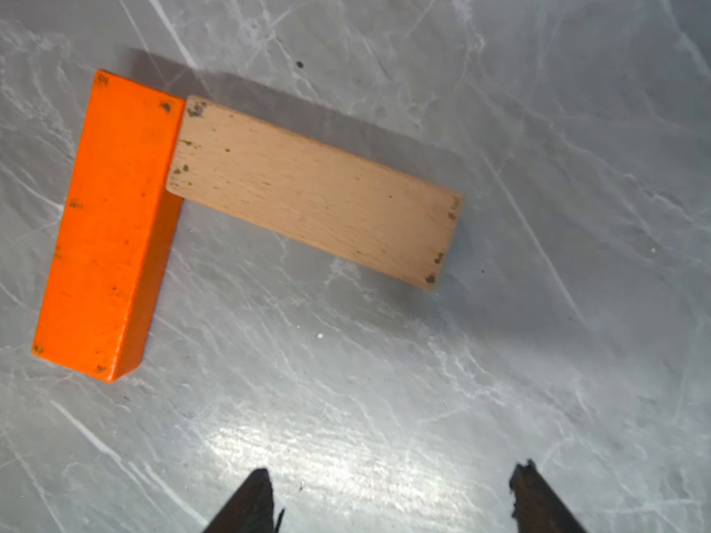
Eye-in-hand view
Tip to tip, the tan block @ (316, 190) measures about 8.9 cm.
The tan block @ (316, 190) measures 2.8 cm across.
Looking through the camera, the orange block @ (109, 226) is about 12.8 cm away.
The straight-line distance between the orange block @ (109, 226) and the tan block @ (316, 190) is 6.7 cm.
